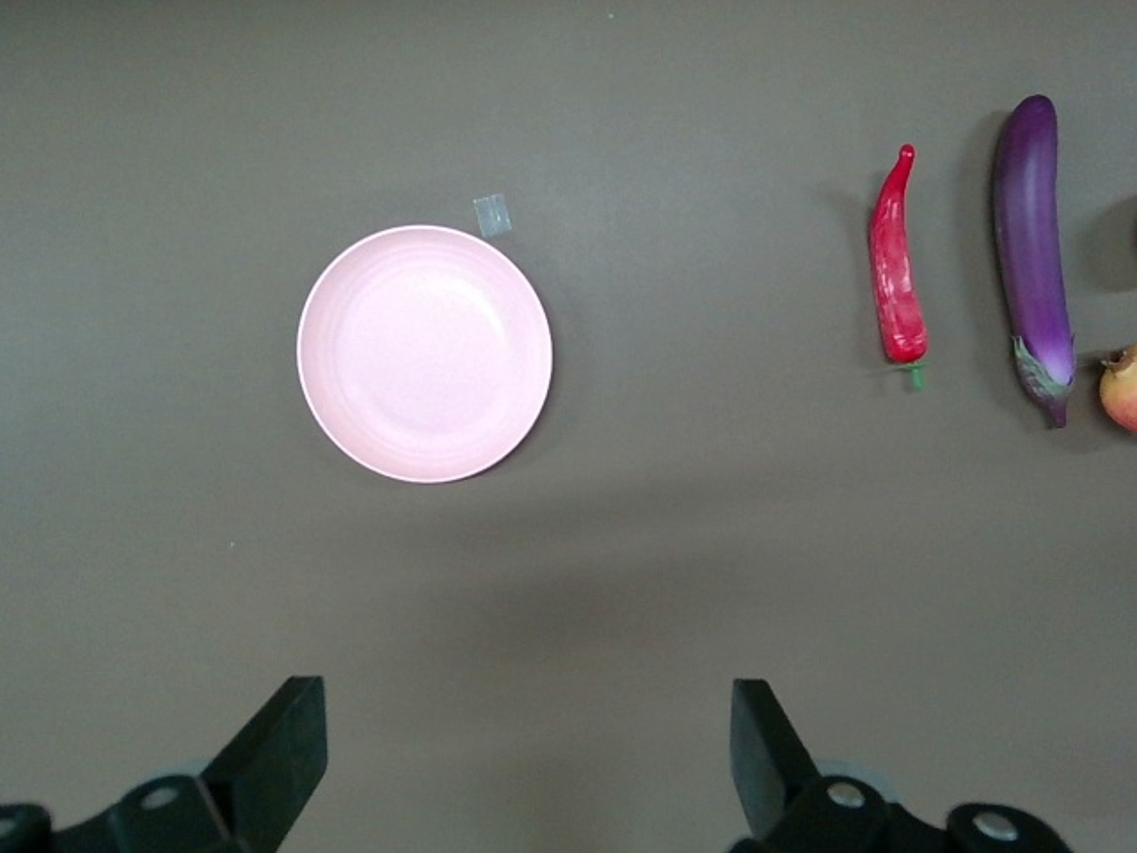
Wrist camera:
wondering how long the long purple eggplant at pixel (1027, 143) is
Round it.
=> approx. 23 cm
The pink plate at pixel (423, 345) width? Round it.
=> approx. 20 cm
